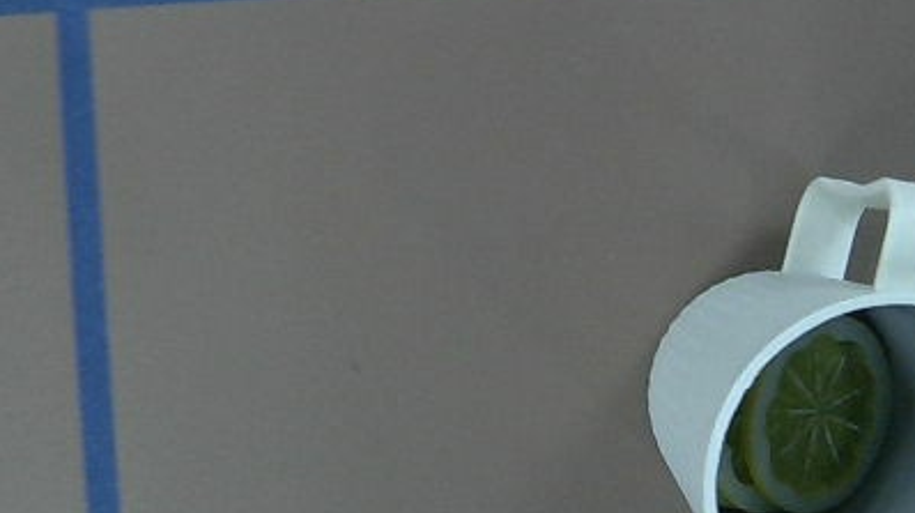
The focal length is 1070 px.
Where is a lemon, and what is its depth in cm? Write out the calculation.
Pixel: (817, 415)
Edges: (765, 500), (872, 331)
Size in the image = √((872 - 765)² + (500 - 331)²) = 200 px
Real size ≈ 5.8 cm
Depth = focal length × real size / size in the image = 1070 × 5.8 / 200 = 31.0 cm
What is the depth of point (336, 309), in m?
0.33
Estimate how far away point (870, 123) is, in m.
0.33
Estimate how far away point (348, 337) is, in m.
0.33
